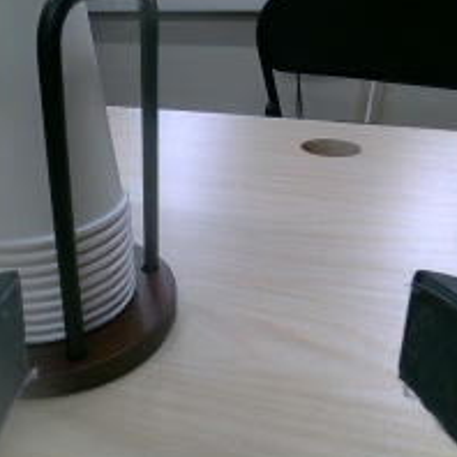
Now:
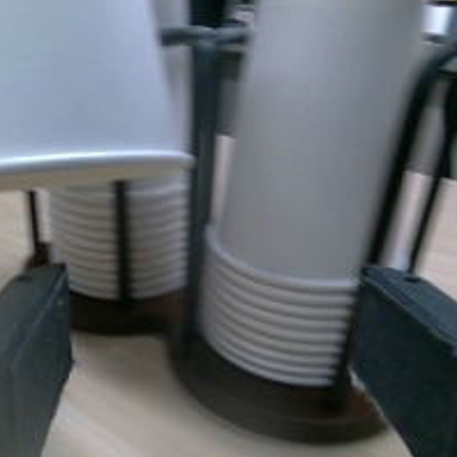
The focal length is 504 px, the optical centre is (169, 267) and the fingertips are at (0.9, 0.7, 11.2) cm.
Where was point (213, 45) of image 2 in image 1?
out of view
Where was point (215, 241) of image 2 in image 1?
out of view
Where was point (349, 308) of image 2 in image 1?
[56, 260]
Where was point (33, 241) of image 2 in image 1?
out of view
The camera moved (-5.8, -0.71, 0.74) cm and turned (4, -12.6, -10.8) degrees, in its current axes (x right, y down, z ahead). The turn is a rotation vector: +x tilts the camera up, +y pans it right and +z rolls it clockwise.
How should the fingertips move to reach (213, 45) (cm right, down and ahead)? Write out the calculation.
Same point in image 1: out of view, so can't triangulate
Depth by eye ≈ 16.9 cm
Right of the camera = (x − centre x) × depth / focal length = (213 − 169) × 16.9 / 504 = 1.5 cm
Down from the camera = (y − centre y) × depth / focal length = (45 − 267) × 16.9 / 504 = -7.4 cm
Offset = (right, down, depth) − fingertips = (1.5, -7.4, 16.9) − (0.9, 0.7, 11.2) = (0.6, -8.1, 5.7) cm
Between the fingers? no
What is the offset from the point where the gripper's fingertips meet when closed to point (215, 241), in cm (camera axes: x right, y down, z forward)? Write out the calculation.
Same point in image 1: out of view, so can't triangulate
Depth by eye ≈ 19.3 cm
Right of the camera = (x − centre x) × depth / focal length = (215 − 169) × 19.3 / 504 = 1.8 cm
Down from the camera = (y − centre y) × depth / focal length = (241 − 267) × 19.3 / 504 = -1.0 cm
Offset = (right, down, depth) − fingertips = (1.8, -1.0, 19.3) − (0.9, 0.7, 11.2) = (0.9, -1.7, 8.1) cm
Between the fingers? no
